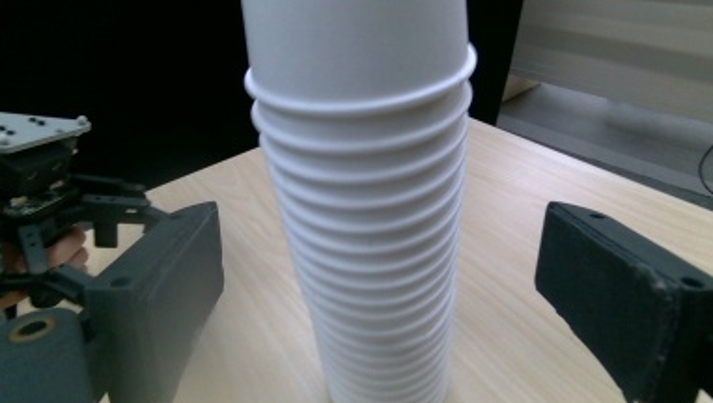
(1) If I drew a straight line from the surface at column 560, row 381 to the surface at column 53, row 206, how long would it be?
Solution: roughly 38.0 cm
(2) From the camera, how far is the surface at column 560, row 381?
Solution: roughly 28.6 cm
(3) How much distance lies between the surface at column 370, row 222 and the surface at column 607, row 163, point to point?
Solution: roughly 180.6 cm
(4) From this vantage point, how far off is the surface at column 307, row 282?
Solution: roughly 20.1 cm
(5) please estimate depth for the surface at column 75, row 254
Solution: roughly 31.1 cm
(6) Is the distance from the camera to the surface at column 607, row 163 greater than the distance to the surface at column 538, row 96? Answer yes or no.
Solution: no
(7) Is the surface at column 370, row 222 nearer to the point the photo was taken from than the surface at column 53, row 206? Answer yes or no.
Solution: yes
